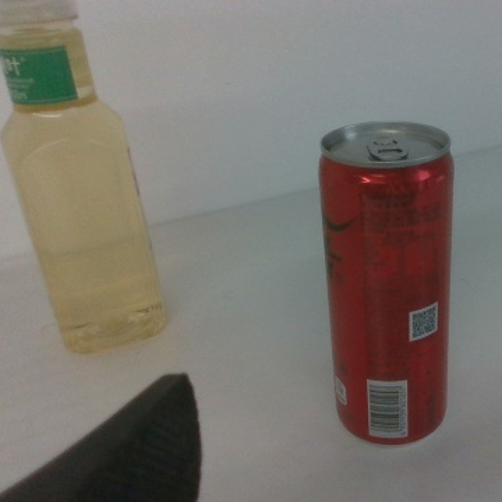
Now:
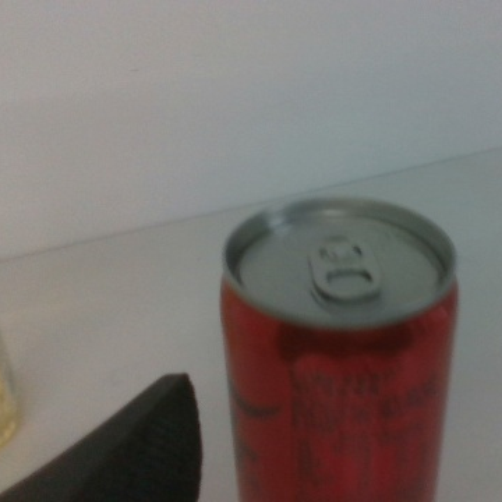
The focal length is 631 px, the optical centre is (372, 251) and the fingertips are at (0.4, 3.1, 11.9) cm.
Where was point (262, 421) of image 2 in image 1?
[344, 232]
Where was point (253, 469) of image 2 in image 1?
[338, 266]
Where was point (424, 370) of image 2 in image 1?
[433, 198]
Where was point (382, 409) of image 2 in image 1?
[410, 217]
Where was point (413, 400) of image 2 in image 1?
[428, 217]
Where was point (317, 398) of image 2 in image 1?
[374, 211]
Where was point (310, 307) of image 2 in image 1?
[368, 161]
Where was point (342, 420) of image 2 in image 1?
[388, 224]
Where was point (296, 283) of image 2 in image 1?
[360, 155]
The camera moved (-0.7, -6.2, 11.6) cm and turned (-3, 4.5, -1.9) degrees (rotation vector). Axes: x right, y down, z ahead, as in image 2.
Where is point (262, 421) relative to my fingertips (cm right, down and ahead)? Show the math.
In image 1: (344, 232)
Lens distortion: small
Corrected for the turn = (344, 232) rotated by (3, -4.5, 1.9) degrees = (295, 197)
Shift in y = 197 - 421 = -224 px
Pixels from centre = 197 - 251 = -54 px
Depth = (focal length × move down - pixels from centre × move ahead) / shift = (631 × (-6.2) - (-54) × 11.6) / (-224) = (-3912.2 - (-626.4)) / (-224) = -3285.8 / (-224) = 14.7 cm
Right of the camera = (x - centre x) × depth / focal length = (262 - 372) × 14.7 / 631 = -2.6 cm
Down from the camera = (y - centre y) × depth / focal length = (421 - 251) × 14.7 / 631 = 4.0 cm
From the fingertips = (right, down, depth) - fingertips = (-2.6, 4.0, 14.7) - (0.4, 3.1, 11.9) = (-3.0, 0.9, 2.8) cm
Would closing now pinch that exact spot? no
